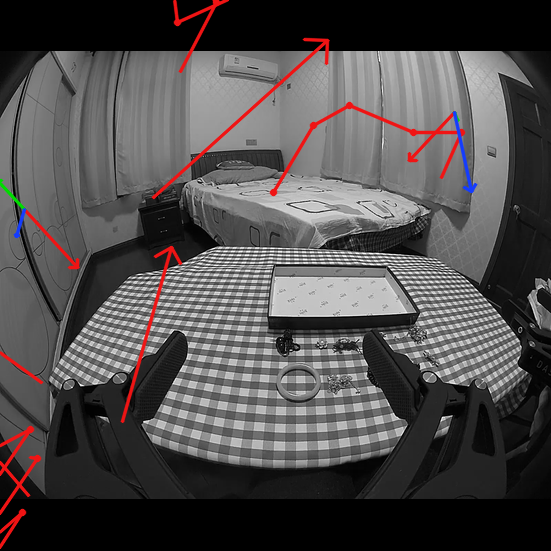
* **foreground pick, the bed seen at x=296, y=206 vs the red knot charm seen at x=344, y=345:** the red knot charm
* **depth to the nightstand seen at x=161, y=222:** 1976 mm
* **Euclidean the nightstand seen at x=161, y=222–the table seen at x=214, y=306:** 1951 mm
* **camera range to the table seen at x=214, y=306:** 471 mm
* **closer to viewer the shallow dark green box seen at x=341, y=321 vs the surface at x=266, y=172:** the shallow dark green box seen at x=341, y=321
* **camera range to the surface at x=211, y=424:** 233 mm
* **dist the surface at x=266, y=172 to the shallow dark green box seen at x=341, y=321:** 2290 mm
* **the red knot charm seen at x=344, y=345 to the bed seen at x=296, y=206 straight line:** 780 mm
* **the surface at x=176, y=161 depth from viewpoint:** 2002 mm
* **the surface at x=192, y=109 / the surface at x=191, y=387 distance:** 2865 mm
